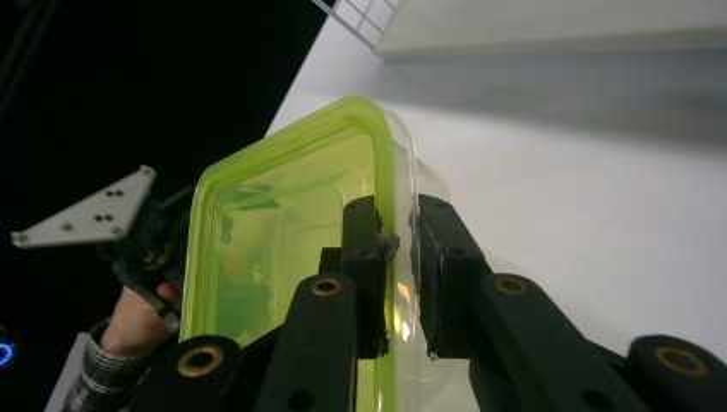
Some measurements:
<question>Taking pixel column 714, row 272 as the closer one, how much farther is pixel column 371, row 95? [centimetres] Leave out the unit.</question>
<answer>21.3</answer>
<question>Taking pixel column 484, row 151 as the closer one, how much farther is pixel column 122, row 184? [centimetres] Leave out the unit.</question>
<answer>6.9</answer>
<question>Taking pixel column 624, row 270 as the closer one, how much farther is pixel column 412, row 105? [centimetres] Leave out the unit.</question>
<answer>14.3</answer>
<question>Please tell me the depth of pixel column 50, row 234 as seen from the camera. [centimetres] Leave out the unit.</question>
<answer>24.9</answer>
<question>Now find how far pixel column 624, row 270 is from pixel column 122, row 184. [centimetres] Leave out the unit.</question>
<answer>32.1</answer>
